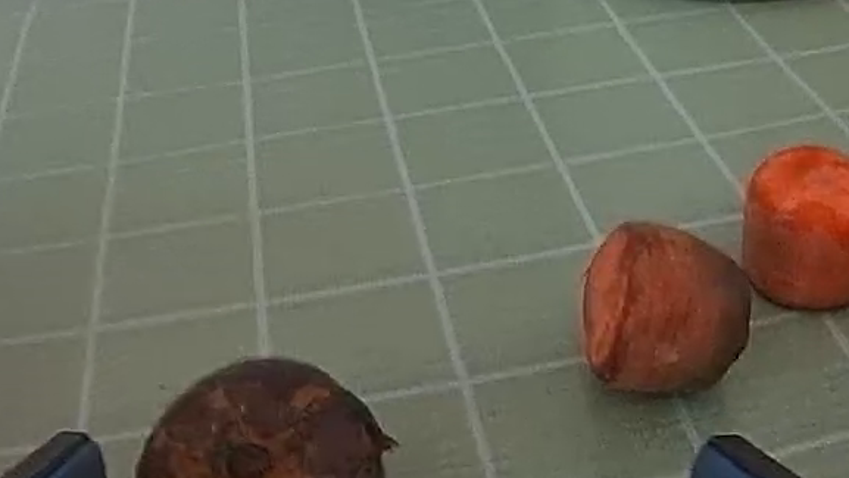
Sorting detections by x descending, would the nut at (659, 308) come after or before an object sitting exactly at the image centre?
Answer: before
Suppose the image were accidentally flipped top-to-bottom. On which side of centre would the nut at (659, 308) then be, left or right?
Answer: right
